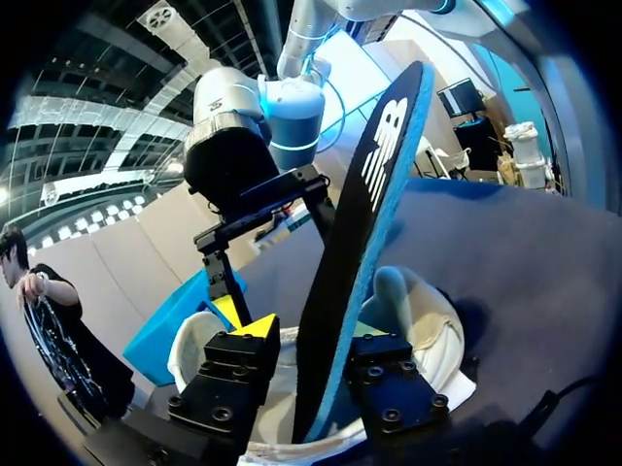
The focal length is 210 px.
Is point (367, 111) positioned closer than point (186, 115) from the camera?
Yes

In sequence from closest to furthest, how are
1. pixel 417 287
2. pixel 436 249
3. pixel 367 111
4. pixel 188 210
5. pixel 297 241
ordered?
1. pixel 417 287
2. pixel 436 249
3. pixel 297 241
4. pixel 367 111
5. pixel 188 210

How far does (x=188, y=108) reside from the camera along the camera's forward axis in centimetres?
424.6

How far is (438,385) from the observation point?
0.243ft

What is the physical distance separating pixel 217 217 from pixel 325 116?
1.886 meters

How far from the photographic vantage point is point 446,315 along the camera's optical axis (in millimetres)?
85

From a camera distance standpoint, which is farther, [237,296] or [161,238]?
[161,238]

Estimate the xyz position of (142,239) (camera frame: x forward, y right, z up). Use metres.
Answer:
(1.825, -1.950, -0.016)

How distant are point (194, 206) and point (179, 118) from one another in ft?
14.083

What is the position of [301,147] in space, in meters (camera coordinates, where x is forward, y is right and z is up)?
(0.325, -0.012, 0.154)

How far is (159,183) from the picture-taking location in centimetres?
567.9

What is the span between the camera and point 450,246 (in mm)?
241

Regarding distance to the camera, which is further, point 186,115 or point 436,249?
point 186,115

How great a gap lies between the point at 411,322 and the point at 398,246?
26.7 centimetres

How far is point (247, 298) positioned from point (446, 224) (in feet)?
1.726

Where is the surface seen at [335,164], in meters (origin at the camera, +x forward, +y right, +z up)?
(2.028, 0.278, 0.762)

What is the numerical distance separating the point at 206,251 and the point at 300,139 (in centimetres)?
23.5

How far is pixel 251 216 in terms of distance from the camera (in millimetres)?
180

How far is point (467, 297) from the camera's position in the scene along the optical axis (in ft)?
0.527

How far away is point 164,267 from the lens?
1.973 meters

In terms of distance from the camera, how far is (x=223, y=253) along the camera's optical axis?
17.7cm

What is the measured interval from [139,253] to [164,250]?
0.355 meters

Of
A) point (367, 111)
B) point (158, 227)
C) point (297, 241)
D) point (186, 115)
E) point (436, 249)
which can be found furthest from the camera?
point (186, 115)
